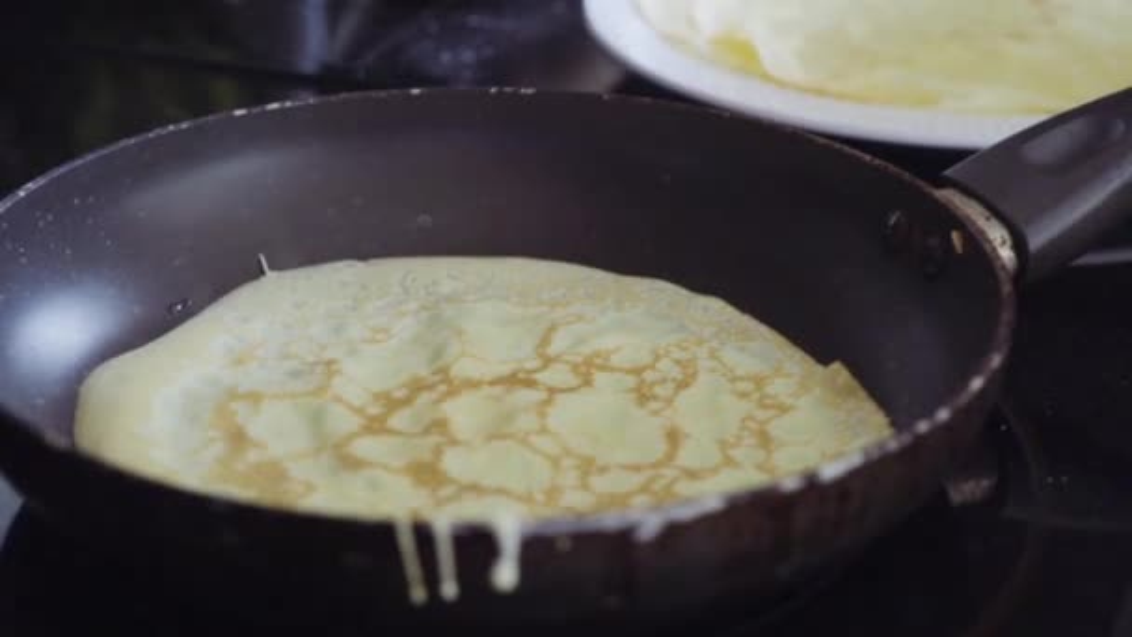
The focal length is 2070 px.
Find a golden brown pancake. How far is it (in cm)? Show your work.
Position in the image: (468, 392)
Edge pixels: (82, 392), (881, 414)
Apparent size = √((881 - 82)² + (414 - 392)²) = 799 px
Actual size ≈ 20.5 cm
Distance from the camera = focal length × actual size / apparent size = 2070 × 20.5 / 799 = 53.1 cm
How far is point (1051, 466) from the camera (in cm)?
52.4
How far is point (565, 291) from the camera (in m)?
0.587
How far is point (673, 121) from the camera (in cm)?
59.3
